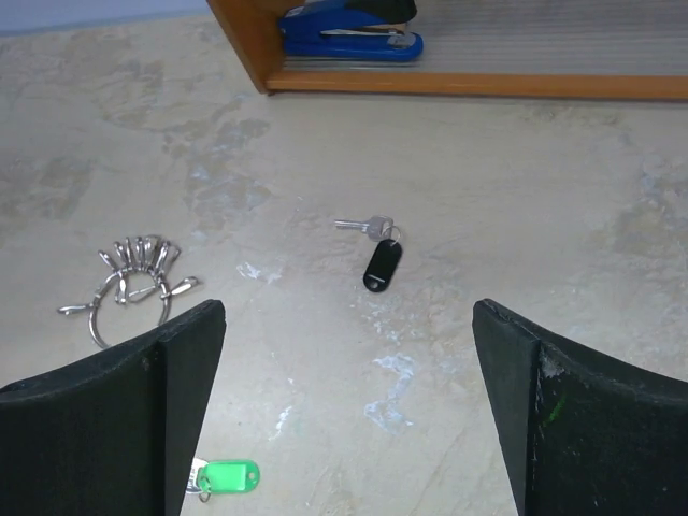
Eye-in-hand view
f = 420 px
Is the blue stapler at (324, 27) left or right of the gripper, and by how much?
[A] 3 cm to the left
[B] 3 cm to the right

A

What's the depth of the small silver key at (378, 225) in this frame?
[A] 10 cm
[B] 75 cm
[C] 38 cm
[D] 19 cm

C

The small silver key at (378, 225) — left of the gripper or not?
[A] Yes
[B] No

B

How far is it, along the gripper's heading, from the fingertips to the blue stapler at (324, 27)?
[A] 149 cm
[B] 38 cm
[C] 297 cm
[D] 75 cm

B

